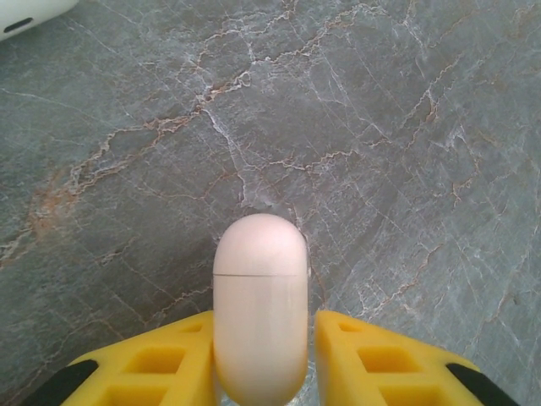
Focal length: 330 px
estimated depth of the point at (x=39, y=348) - 3.5 inches
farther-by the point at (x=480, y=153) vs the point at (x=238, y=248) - 5.4 inches
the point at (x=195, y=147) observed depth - 4.8 inches
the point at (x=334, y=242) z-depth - 5.6 inches
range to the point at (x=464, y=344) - 6.6 inches
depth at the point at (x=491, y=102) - 8.9 inches
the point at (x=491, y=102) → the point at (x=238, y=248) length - 9.3 inches
